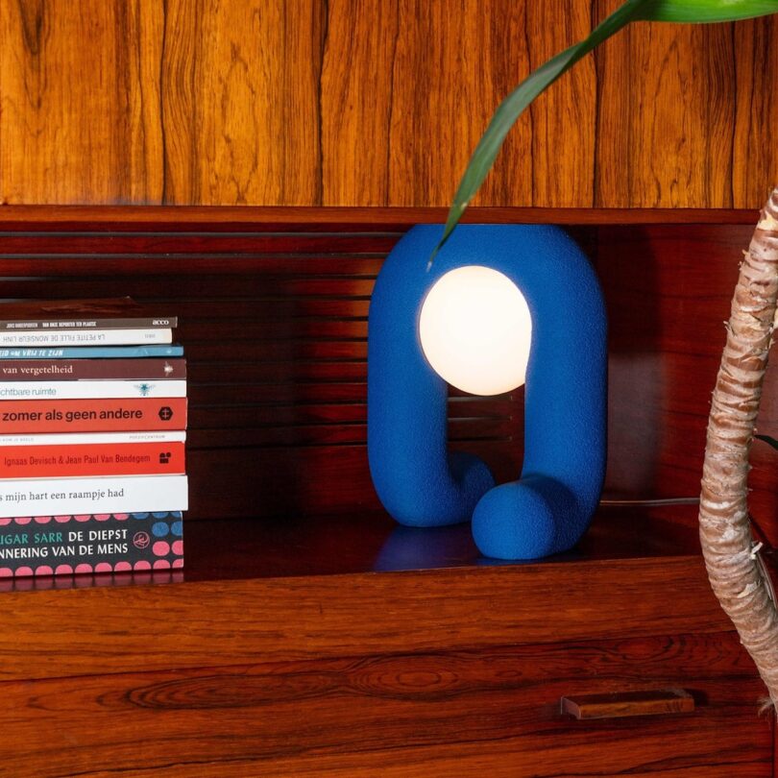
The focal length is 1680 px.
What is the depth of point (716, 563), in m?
1.019
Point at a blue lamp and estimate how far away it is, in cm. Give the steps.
Location: (489, 352)
Edges: (474, 225), (503, 556)
Size in pixels = √((503 - 474)² + (556 - 225)²) = 332 px
Actual size ≈ 25.6 cm
Depth = focal length · actual size / size in pixels = 1680 · 25.6 / 332 = 129.5 cm
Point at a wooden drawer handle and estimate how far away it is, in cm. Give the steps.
Location: (628, 704)
Edges: (561, 707), (693, 700)
Size in pixels = √((693 - 561)² + (707 - 700)²) = 132 px
Actual size ≈ 9.6 cm
Depth = focal length · actual size / size in pixels = 1680 · 9.6 / 132 = 122.2 cm
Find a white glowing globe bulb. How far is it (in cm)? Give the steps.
Location: (476, 330)
Edges: (457, 268), (497, 394)
Size in pixels = √((497 - 457)² + (394 - 268)²) = 132 px
Actual size ≈ 10.1 cm
Depth = focal length · actual size / size in pixels = 1680 · 10.1 / 132 = 128.5 cm
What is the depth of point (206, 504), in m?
1.394
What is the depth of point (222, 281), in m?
1.393
